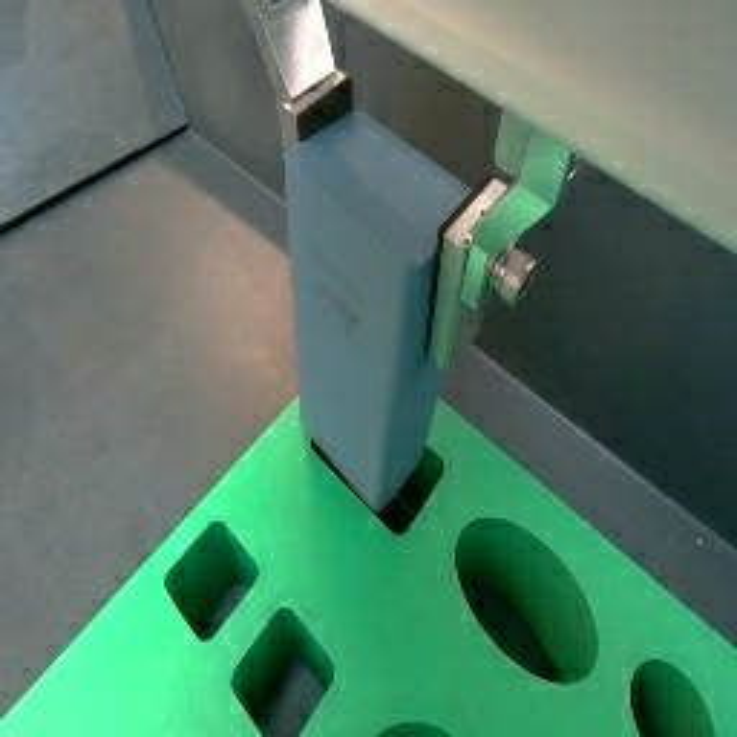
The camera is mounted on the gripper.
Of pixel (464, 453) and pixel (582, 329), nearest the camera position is pixel (464, 453).
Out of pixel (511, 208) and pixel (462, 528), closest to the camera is pixel (511, 208).
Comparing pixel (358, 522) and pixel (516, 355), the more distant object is pixel (516, 355).
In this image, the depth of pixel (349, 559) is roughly 7 inches.
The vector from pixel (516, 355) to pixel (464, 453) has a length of 4 inches.
